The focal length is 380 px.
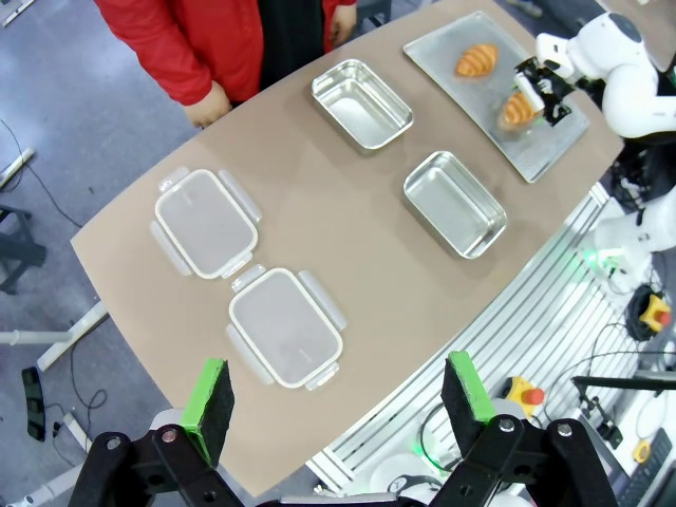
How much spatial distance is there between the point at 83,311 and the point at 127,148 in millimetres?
759

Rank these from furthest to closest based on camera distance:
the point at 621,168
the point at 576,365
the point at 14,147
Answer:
the point at 621,168 > the point at 14,147 > the point at 576,365

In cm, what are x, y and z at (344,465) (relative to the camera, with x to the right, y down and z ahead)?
(1.5, 43.4, 72.8)

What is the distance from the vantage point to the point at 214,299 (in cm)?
63.0

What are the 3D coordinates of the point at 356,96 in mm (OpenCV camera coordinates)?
(38, -328, 725)

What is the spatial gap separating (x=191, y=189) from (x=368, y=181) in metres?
0.324

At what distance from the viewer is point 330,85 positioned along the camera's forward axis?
2.309ft

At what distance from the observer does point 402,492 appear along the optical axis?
58.0cm

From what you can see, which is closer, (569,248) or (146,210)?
(146,210)

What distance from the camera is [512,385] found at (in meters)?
0.754

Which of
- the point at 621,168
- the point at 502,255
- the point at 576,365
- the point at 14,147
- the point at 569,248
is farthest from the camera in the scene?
the point at 621,168

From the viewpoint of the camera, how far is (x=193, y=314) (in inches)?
24.49

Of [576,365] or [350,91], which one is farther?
[576,365]

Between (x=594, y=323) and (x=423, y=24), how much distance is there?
873 millimetres

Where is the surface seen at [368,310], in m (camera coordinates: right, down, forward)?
(0.052, 0.087, 0.651)

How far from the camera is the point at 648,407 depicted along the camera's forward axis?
0.761 m

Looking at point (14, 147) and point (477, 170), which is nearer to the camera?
point (477, 170)

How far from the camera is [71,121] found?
1.524 meters

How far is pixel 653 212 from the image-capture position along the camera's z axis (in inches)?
26.14

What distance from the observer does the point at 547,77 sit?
577 millimetres

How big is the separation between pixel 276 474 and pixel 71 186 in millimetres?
1617

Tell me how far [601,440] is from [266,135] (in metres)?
1.061

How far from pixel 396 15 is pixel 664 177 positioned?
6.355 feet
